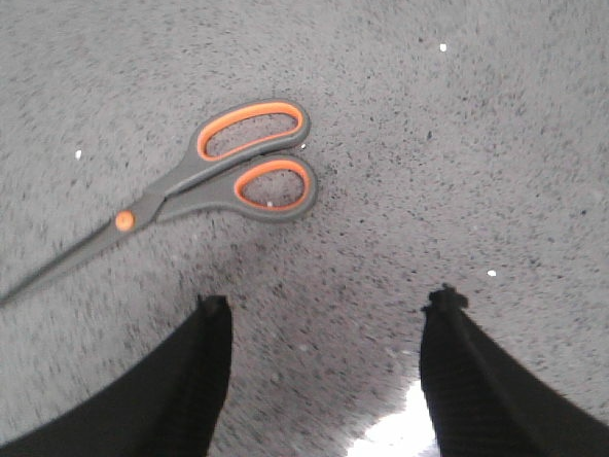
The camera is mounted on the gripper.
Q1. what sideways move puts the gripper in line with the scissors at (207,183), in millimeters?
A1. 69 millimeters to the left

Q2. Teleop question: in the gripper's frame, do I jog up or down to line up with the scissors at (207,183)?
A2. down

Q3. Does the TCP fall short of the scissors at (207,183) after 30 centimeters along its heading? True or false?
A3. false

